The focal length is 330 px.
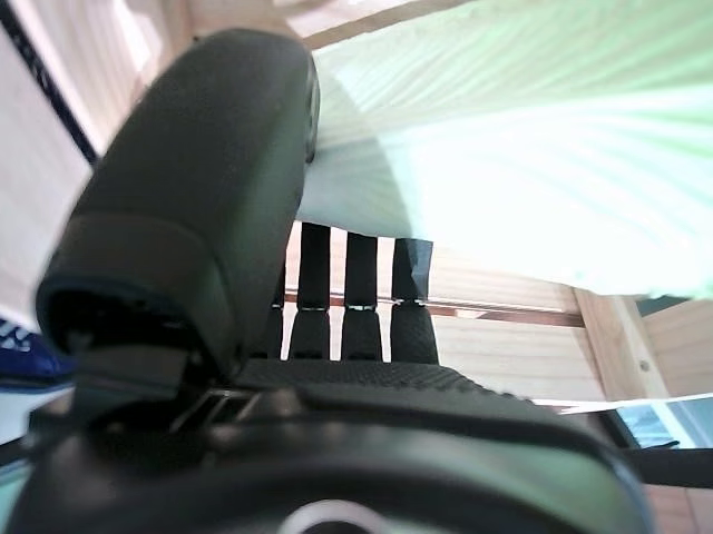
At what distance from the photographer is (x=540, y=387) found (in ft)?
0.895

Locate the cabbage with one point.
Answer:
(501, 145)
